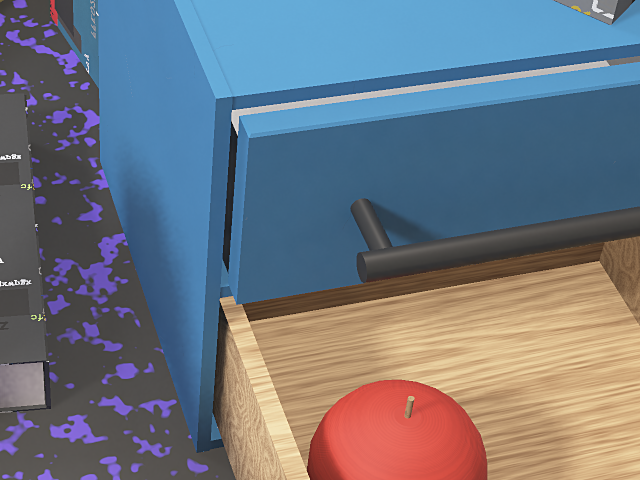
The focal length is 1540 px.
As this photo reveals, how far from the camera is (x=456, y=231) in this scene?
58.5 cm

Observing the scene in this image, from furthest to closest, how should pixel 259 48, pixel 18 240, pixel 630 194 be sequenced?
pixel 18 240 → pixel 630 194 → pixel 259 48

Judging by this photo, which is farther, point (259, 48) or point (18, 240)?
point (18, 240)

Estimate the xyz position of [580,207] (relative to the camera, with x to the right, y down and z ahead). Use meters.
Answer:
(0.101, -0.013, 0.598)

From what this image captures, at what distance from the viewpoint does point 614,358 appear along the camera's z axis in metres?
0.698

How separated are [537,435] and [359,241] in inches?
5.71

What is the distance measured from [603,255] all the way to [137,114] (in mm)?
236

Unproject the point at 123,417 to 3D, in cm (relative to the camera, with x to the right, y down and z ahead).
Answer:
(-8.4, 7.6, 65.9)

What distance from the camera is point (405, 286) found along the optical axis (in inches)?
27.99

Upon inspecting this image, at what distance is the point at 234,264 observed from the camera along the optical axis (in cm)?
56.8

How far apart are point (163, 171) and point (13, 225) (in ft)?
0.341

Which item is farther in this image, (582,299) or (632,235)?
(582,299)

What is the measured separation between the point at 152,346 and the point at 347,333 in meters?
0.088

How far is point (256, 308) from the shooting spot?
689 millimetres

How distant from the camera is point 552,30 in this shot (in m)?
0.565

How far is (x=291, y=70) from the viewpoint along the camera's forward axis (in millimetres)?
533

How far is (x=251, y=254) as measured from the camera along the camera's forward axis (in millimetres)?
558

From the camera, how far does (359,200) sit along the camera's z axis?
1.823 ft

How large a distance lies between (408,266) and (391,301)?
0.176 meters

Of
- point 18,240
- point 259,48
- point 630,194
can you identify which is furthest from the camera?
point 18,240

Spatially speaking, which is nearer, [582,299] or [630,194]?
[630,194]

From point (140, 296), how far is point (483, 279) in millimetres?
161

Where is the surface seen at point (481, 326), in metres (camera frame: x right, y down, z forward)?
(0.074, 0.040, 0.705)
